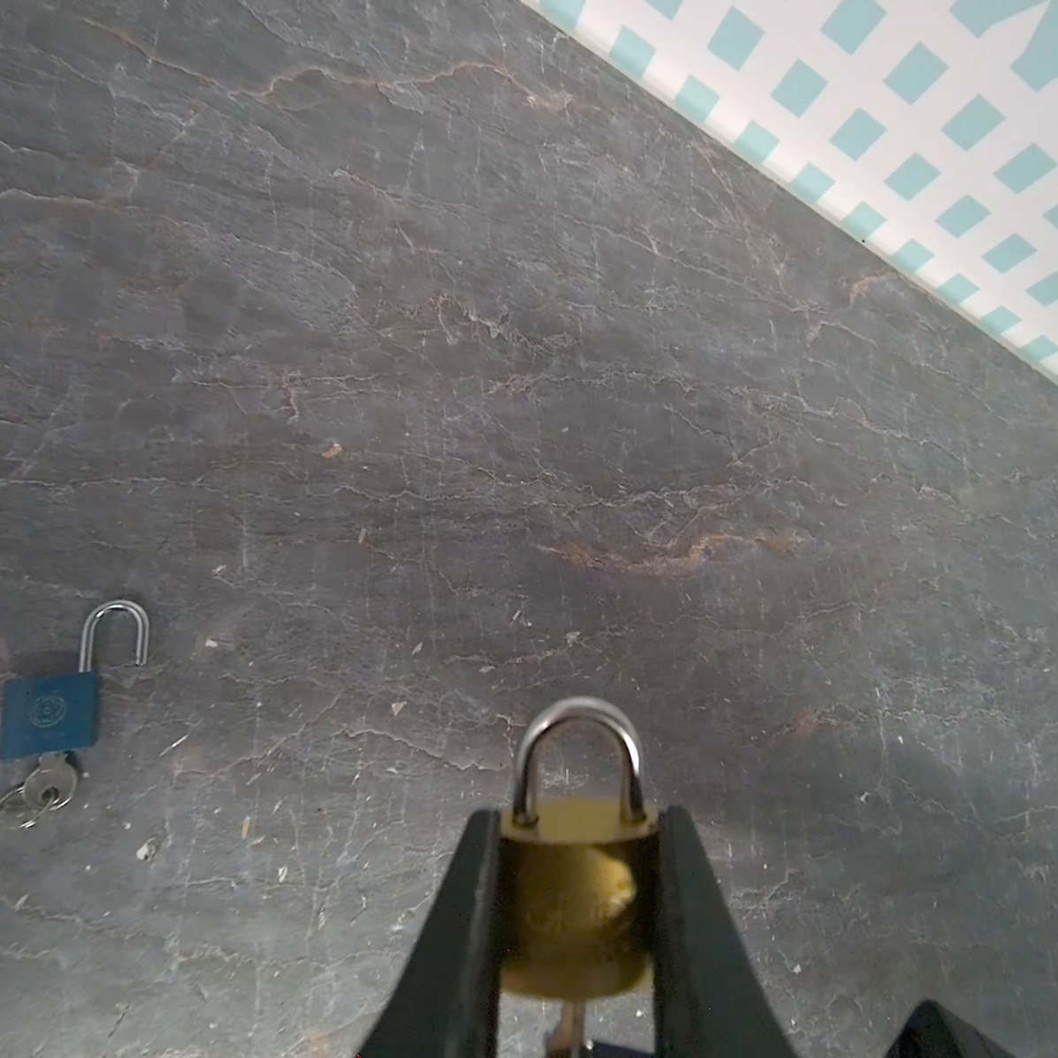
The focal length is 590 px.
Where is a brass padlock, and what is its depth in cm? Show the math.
Location: (578, 846)
Edges: (501, 848), (656, 849)
Span in pixels = sqrt((656 - 501)^2 + (849 - 848)^2) = 155 px
Real span ≈ 2.1 cm
Distance = focal length * real span / span in pixels = 590 * 2.1 / 155 = 8.0 cm
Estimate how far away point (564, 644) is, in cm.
29.5
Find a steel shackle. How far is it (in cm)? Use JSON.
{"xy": [120, 604], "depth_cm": 22.0}
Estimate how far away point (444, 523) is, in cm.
28.5
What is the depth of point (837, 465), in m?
0.410
